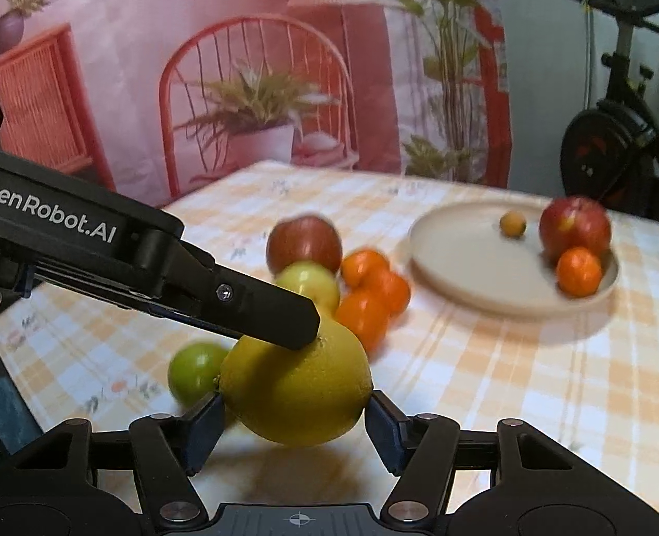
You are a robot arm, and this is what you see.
Operator: distance from the surface at (115,356) to the surface at (153,194), in centimetres?
Robot: 54.3
Operator: How far off is the surface at (51,68) from whoever took this picture, in centimetres?
Robot: 52.4
Operator: Can you measure the surface at (426,36) to the surface at (429,162), in centimetres?
Robot: 32.8
